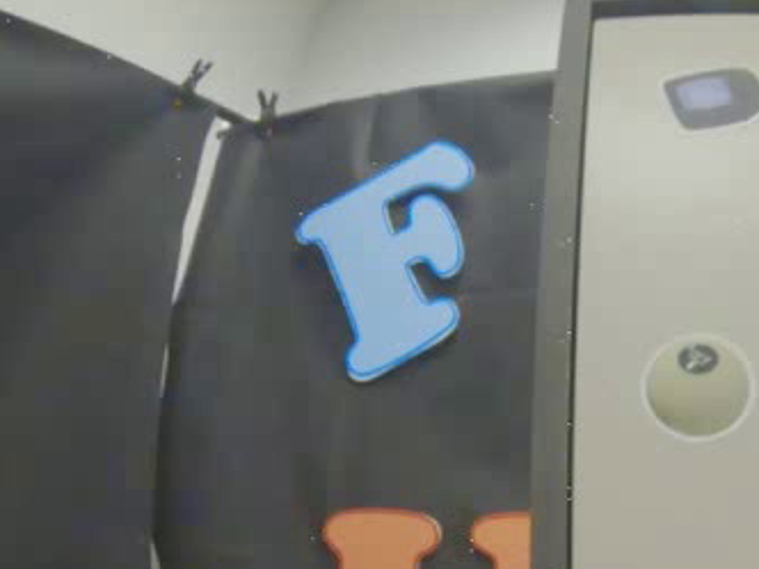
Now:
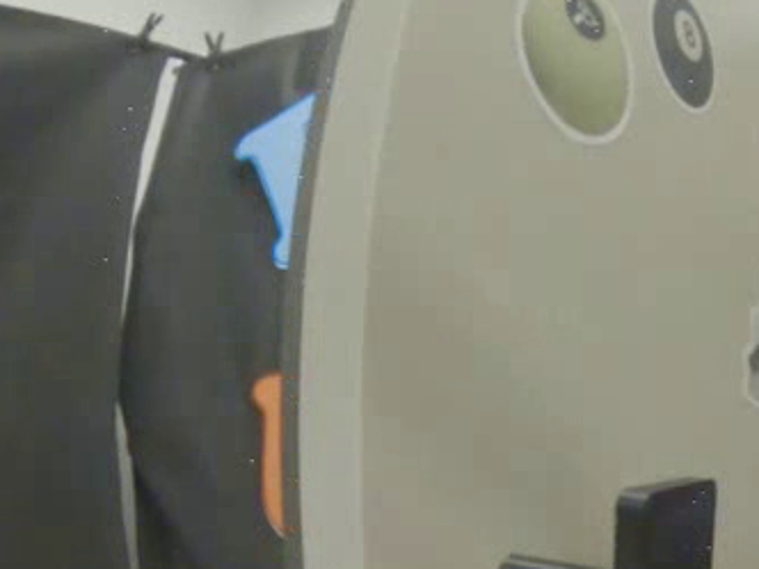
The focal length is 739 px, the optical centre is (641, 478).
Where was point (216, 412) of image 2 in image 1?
[275, 549]
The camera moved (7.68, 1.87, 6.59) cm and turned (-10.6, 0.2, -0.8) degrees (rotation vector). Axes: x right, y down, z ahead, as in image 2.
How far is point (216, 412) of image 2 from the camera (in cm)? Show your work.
Match in image 1: (275, 549)
Lens distortion: too large to triangulate
Depth by eye ≈ 101.2 cm
